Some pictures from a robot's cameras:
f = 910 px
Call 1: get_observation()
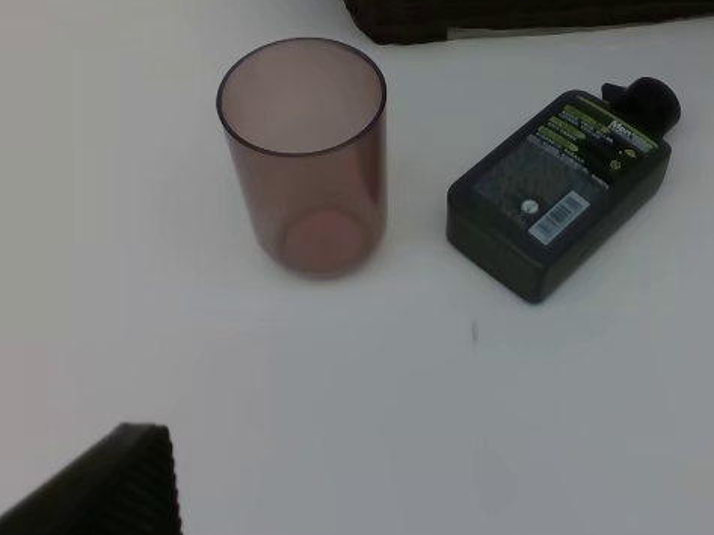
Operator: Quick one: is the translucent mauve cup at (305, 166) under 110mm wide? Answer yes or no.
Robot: Yes
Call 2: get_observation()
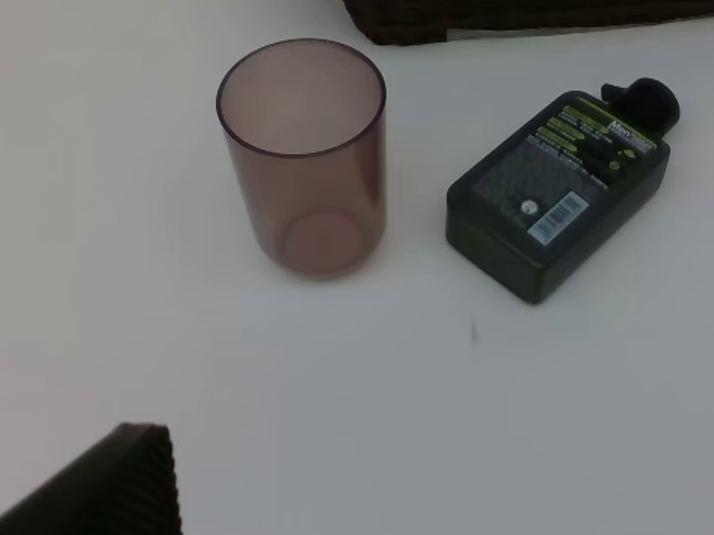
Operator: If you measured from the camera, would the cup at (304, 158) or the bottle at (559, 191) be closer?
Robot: cup
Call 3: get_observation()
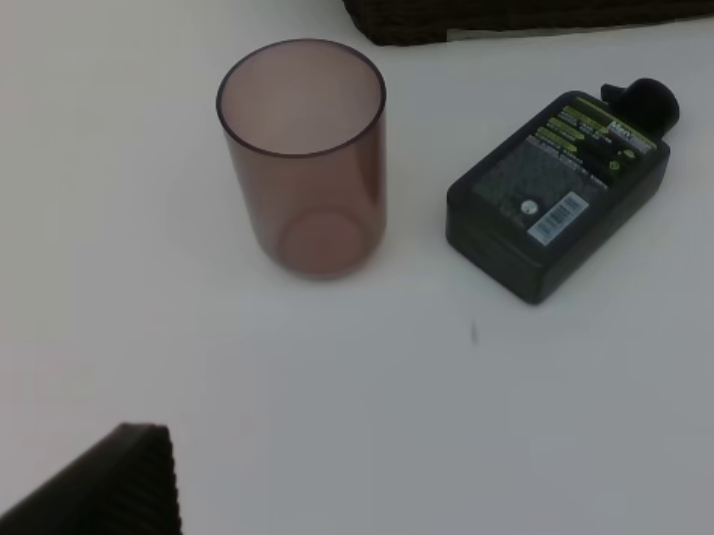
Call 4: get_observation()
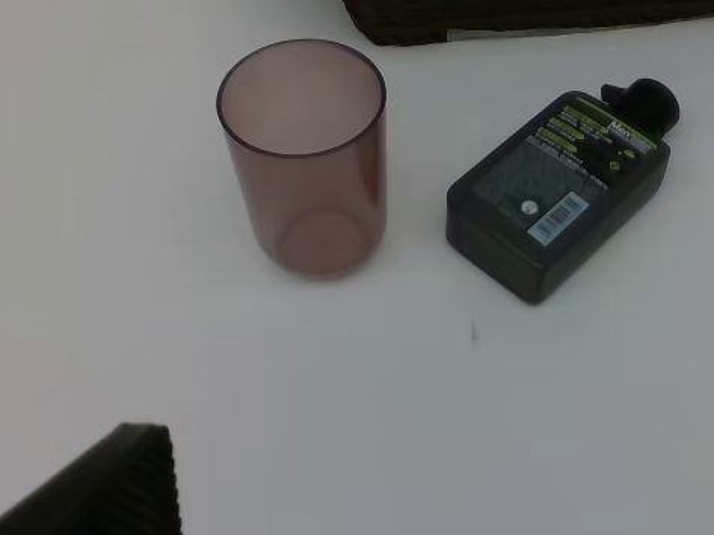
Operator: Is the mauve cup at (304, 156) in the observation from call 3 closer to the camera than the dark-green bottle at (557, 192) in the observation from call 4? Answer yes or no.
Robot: Yes
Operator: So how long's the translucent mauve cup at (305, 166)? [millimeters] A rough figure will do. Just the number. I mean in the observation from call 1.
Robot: 108
